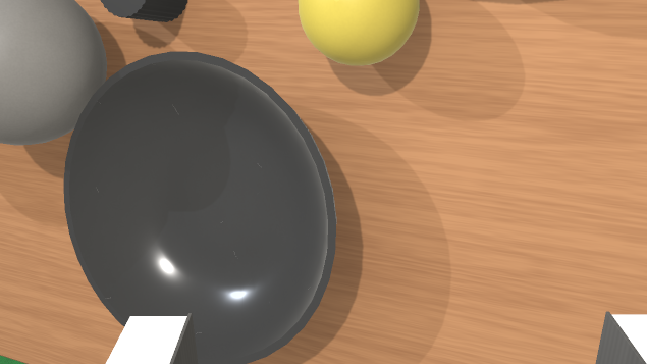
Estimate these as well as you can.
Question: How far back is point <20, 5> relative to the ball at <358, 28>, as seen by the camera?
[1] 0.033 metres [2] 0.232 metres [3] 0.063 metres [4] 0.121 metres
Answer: 1

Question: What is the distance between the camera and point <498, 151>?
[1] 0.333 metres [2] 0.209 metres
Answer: 2

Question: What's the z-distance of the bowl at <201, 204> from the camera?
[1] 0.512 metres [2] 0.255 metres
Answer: 2

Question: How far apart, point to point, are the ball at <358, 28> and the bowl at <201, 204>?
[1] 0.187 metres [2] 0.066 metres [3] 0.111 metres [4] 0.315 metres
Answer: 3

